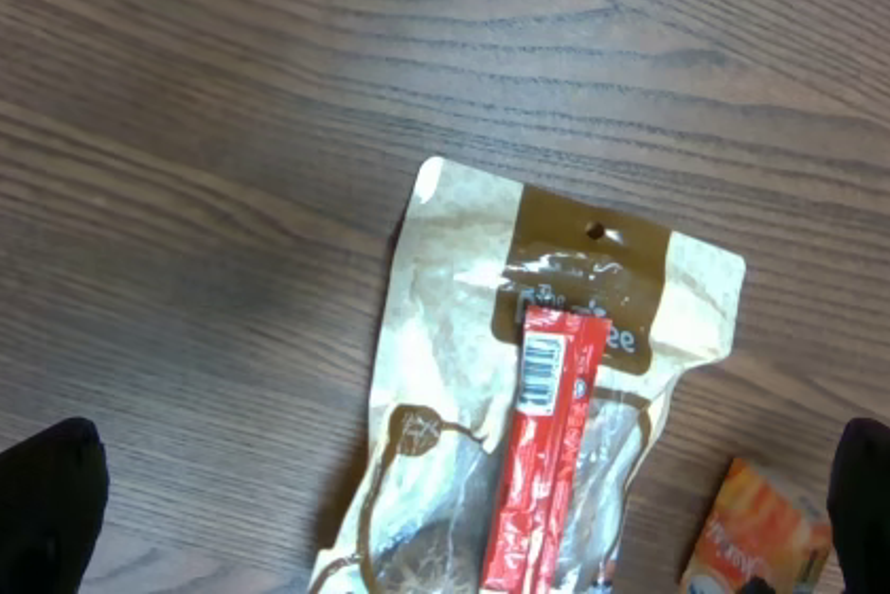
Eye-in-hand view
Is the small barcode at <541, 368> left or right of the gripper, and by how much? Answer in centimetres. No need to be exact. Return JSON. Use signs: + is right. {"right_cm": 3}
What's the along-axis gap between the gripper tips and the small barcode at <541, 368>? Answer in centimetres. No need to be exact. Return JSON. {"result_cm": 14}
